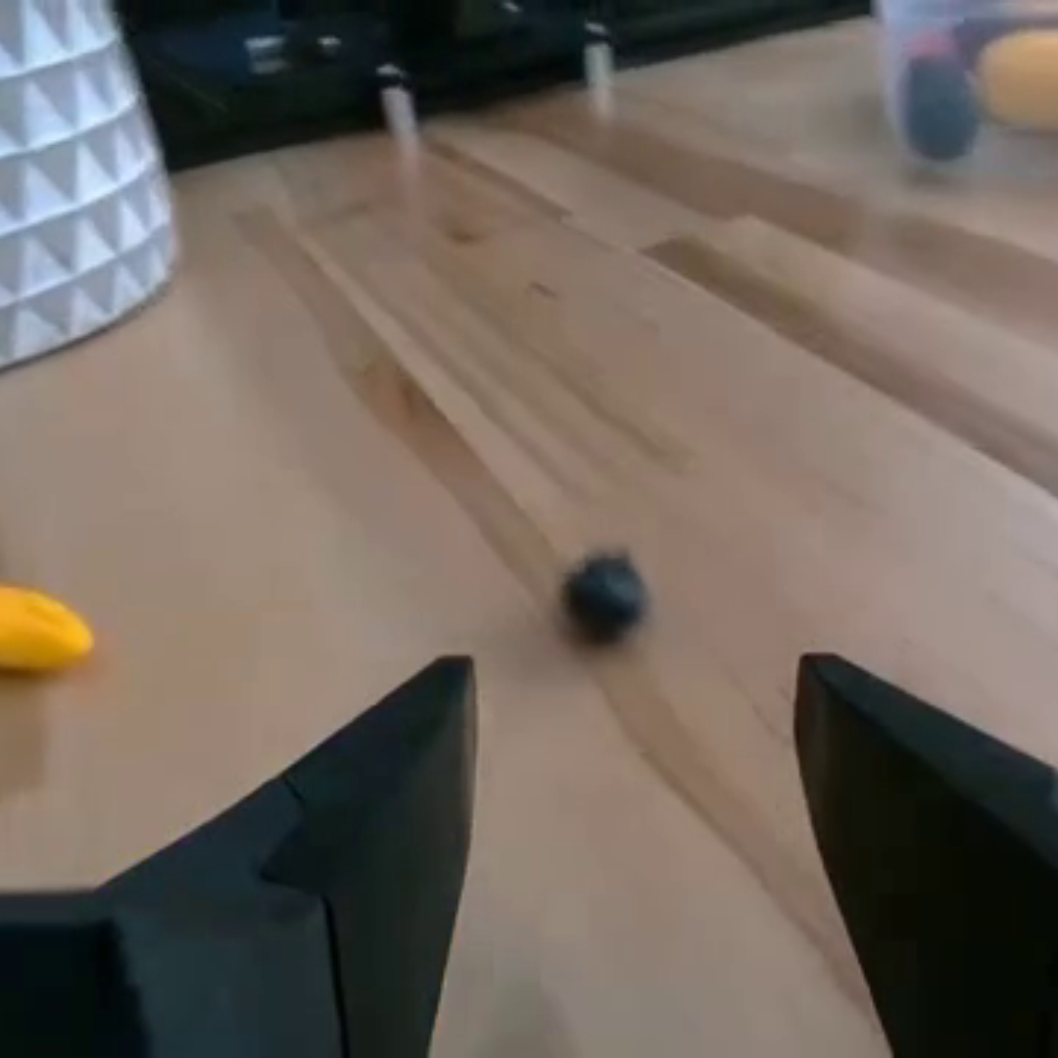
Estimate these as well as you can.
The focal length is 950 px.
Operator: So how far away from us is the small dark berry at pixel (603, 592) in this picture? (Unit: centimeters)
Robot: 15.5 cm.
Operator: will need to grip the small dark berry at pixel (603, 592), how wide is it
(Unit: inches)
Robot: My estimate is 0.5 in.
